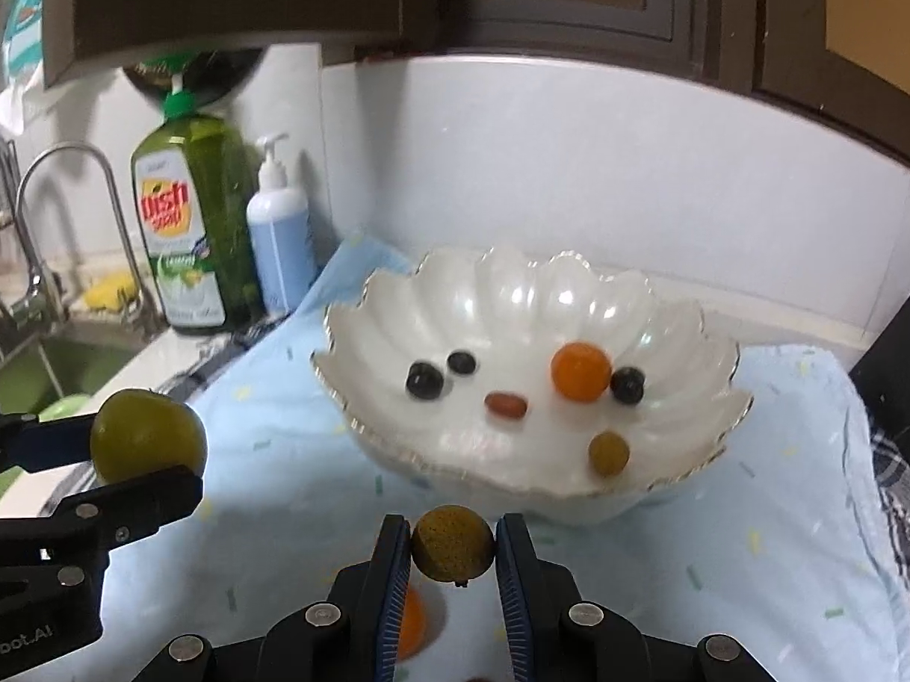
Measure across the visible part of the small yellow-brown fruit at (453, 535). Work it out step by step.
Physical span: about 2.1 cm
Endpoints: (453, 505), (453, 582)
Span in the image = 582 - 505 = 77 px
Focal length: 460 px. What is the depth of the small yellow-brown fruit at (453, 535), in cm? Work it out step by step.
Depth = focal length * physical span / span in the image = 460 * 2.1 / 77 = 12.5 cm
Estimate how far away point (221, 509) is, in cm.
25.4
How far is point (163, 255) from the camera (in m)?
0.36
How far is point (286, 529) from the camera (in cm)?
24.7
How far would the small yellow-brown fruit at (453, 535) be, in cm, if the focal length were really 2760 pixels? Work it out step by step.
Depth = focal length * physical span / span in the image = 2760 * 2.1 / 77 = 75.3 cm
